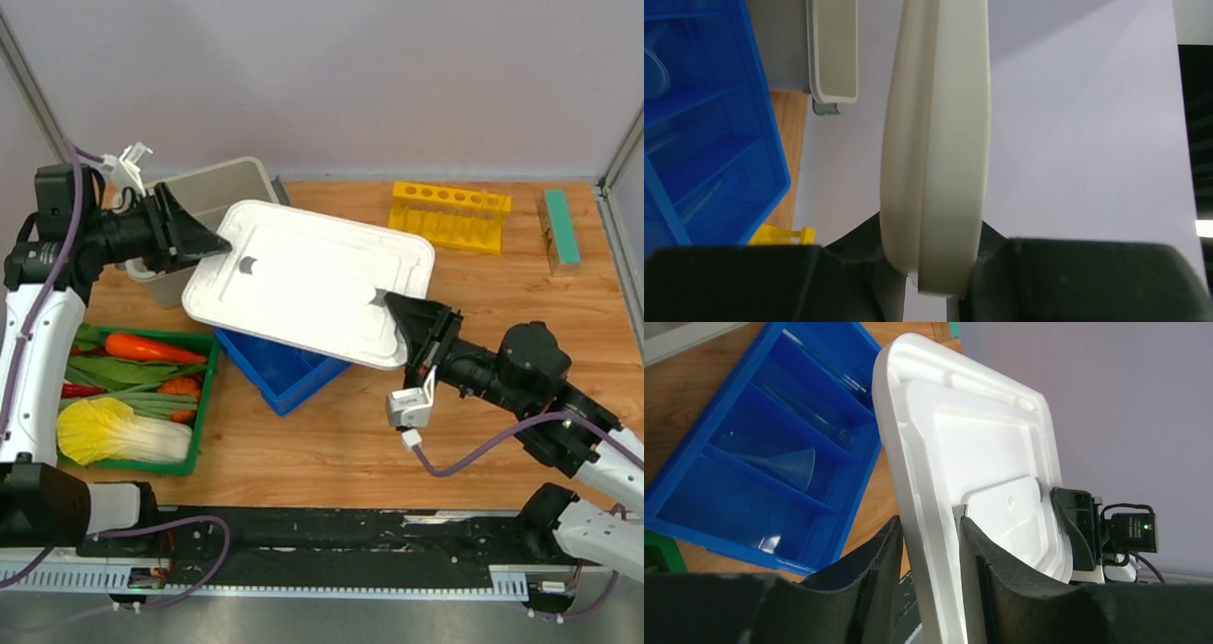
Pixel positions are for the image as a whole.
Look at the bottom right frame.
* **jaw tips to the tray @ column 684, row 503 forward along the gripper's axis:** 4.0 in
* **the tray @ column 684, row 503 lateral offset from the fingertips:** Left: 10.7 in
